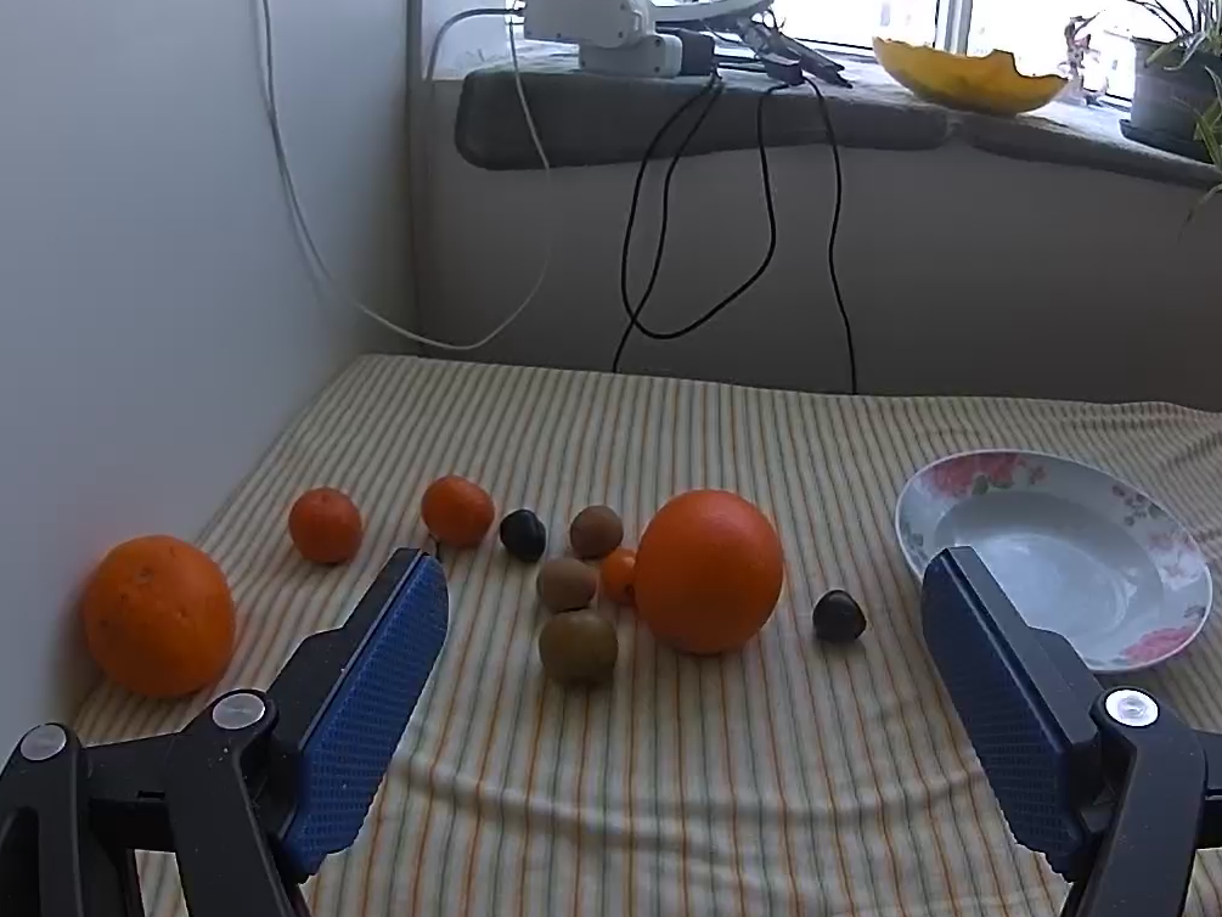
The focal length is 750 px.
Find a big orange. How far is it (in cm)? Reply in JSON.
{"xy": [709, 568], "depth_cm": 29.2}
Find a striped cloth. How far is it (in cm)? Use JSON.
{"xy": [749, 881], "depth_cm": 20.8}
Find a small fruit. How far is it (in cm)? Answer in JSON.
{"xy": [324, 524], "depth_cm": 32.9}
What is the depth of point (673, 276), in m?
0.636
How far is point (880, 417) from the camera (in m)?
0.502
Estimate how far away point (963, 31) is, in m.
1.252
